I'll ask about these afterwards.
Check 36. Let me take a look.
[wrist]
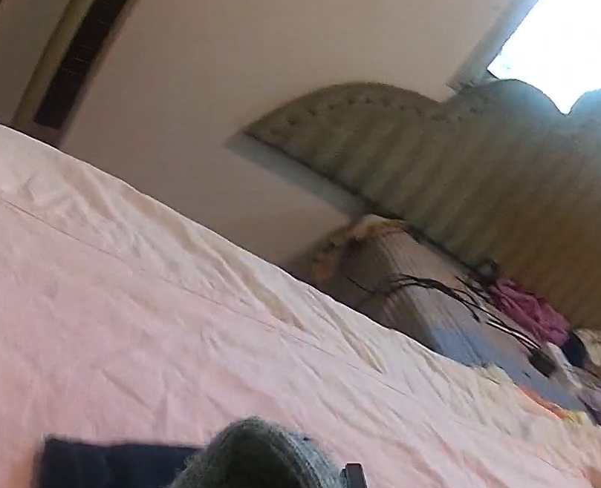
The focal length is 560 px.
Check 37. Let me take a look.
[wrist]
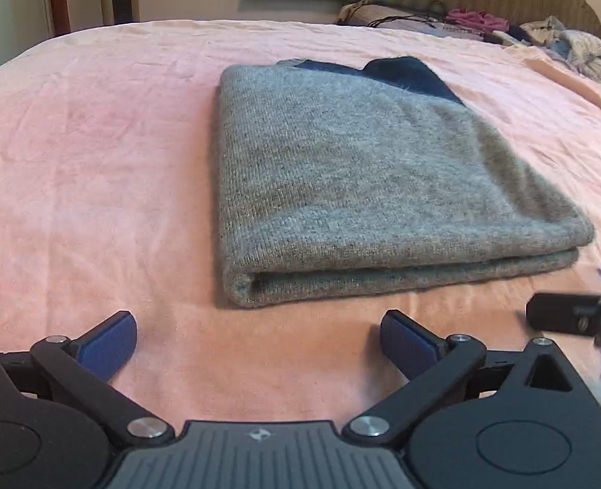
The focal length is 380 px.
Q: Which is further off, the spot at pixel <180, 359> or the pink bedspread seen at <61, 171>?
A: The pink bedspread seen at <61, 171>.
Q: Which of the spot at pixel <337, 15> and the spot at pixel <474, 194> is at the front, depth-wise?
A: The spot at pixel <474, 194>.
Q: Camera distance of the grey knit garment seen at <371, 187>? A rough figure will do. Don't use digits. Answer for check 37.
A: Eighteen centimetres.
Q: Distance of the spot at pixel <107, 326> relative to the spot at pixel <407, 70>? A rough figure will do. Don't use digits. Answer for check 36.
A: One hundred nineteen centimetres.
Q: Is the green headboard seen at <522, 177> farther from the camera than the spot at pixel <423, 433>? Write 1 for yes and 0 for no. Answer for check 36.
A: 1
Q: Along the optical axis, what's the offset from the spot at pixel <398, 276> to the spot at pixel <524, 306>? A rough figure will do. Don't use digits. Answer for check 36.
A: Thirty-two centimetres.
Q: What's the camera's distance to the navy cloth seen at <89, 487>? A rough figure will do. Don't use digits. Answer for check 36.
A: Twenty-five centimetres.
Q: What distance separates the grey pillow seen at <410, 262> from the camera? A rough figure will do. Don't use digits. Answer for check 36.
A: One hundred twenty-seven centimetres.
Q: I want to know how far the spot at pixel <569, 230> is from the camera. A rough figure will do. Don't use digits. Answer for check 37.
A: Eighteen centimetres.
